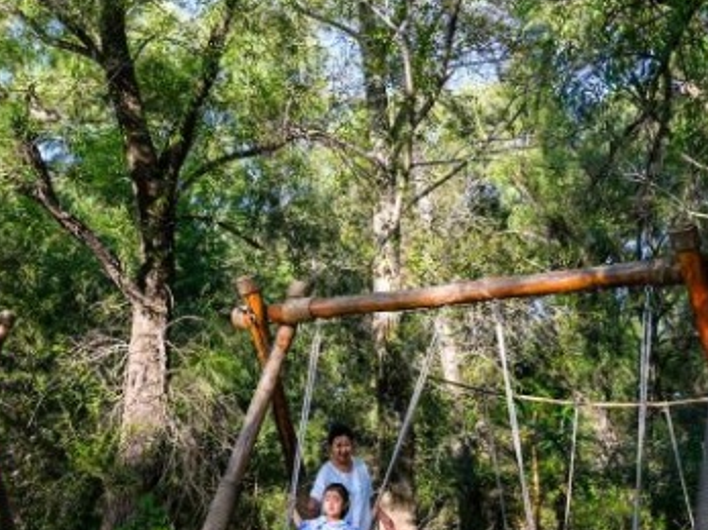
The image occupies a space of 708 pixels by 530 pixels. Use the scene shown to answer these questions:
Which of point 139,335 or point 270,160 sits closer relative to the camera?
point 139,335

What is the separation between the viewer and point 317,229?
17610 mm

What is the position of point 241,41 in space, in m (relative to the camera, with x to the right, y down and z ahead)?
(-0.81, -1.61, 9.95)

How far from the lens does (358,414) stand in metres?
17.9

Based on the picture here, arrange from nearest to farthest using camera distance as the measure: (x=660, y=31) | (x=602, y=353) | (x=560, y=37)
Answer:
1. (x=660, y=31)
2. (x=560, y=37)
3. (x=602, y=353)

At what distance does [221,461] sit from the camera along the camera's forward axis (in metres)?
13.9

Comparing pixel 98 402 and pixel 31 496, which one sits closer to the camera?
pixel 98 402

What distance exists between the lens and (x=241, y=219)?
16.5 meters

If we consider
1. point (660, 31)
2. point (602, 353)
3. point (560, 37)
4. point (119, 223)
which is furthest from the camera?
point (602, 353)

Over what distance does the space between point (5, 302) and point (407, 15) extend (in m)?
5.26

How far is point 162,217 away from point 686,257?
177 inches

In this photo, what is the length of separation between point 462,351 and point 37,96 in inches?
216

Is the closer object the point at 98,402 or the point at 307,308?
the point at 307,308

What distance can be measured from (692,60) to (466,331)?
6.28 metres

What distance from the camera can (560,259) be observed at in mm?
14068

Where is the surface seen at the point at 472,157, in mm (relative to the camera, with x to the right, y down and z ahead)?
(1141, -1039, 13504)

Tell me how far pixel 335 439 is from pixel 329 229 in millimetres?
9313

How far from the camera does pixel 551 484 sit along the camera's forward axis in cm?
1641

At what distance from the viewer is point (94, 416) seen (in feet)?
38.1

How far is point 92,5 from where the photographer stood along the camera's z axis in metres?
9.75

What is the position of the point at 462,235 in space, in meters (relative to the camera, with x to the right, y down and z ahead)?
(1.01, -0.28, 13.19)

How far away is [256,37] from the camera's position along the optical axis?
10162 mm

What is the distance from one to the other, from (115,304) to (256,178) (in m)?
3.46
